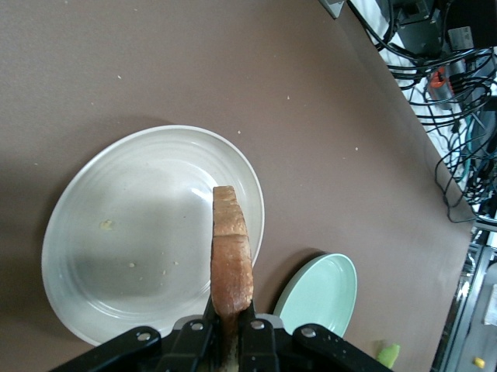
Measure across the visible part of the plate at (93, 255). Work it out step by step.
Physical size ≈ 19.4 cm
Edges: (59, 318), (238, 149)
Size in pixels = √((238 - 59)² + (318 - 149)²) = 246 px
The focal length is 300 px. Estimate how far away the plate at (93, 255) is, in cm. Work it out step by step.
Distance from the camera = focal length · physical size / size in pixels = 300 · 19.4 / 246 = 23.7 cm
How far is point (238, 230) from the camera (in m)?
0.145
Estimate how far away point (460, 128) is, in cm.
77.3
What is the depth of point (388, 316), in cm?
72.6
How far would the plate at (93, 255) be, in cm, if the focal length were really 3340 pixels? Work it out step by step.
Distance from the camera = focal length · physical size / size in pixels = 3340 · 19.4 / 246 = 263.4 cm
